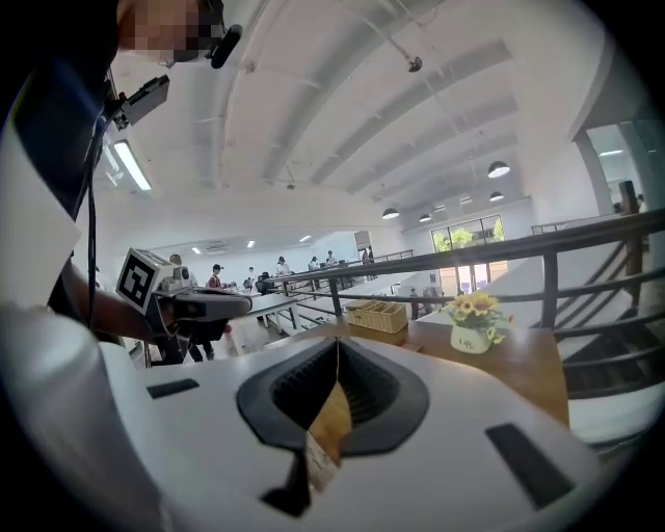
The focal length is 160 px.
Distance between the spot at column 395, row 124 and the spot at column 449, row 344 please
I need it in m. Best guess: 4.16 m.
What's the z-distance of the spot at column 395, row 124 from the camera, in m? Depth: 2.70 m.
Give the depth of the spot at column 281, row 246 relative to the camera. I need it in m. That's 5.71 m.
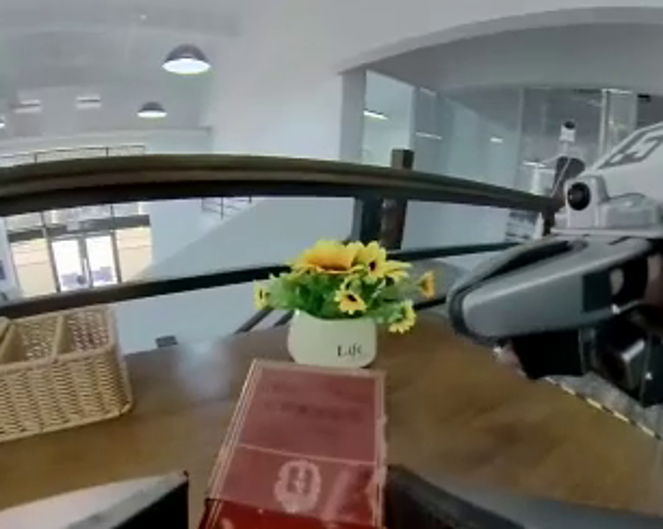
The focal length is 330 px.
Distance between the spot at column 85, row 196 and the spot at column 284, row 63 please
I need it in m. Best guess: 4.40 m.
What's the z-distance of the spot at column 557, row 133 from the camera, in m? Depth: 3.45 m.
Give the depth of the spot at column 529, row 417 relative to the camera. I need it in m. That's 0.37 m.
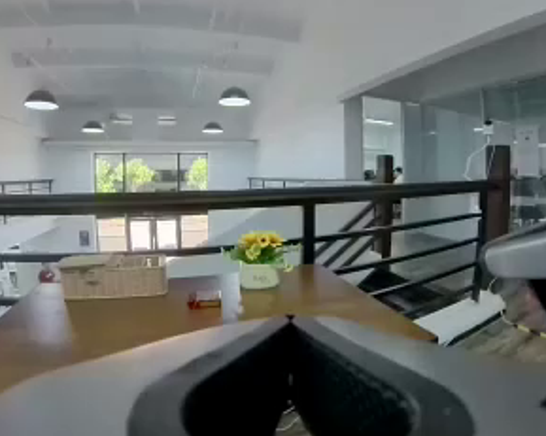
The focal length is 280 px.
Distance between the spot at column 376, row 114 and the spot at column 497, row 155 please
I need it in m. Best guess: 3.11 m.
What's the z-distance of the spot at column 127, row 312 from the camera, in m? Depth: 0.71 m.
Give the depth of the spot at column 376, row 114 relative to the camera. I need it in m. That's 4.54 m.
